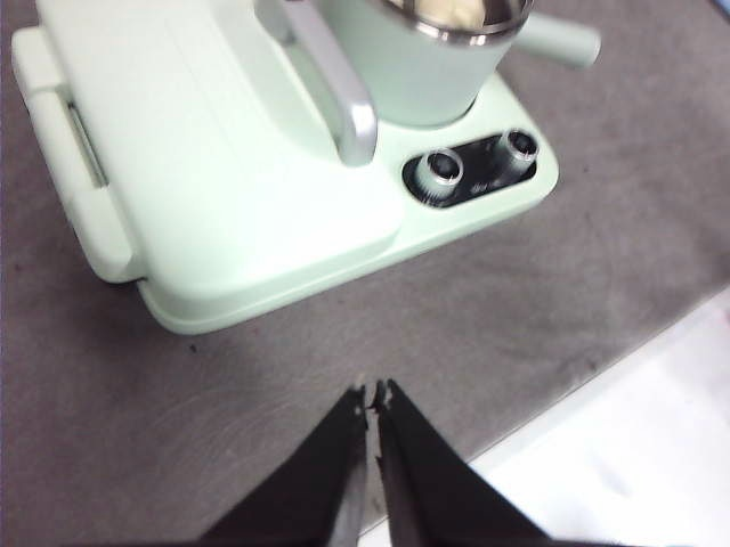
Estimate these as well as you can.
The direct distance between the spot at pixel column 598, row 233 and the grey desk at column 285, row 386 works out to 13.6 inches.
From the lens, the spot at pixel column 487, row 210 is about 16.0 inches away.
Seen from the camera, the grey desk at column 285, row 386 lies at a depth of 14.0 inches.
As the crow flies, the spot at pixel column 213, row 482 to the spot at pixel column 154, row 329 is 4.2 inches.
Going straight from the spot at pixel column 487, row 210 to the spot at pixel column 617, row 193 covers 8.9 inches.
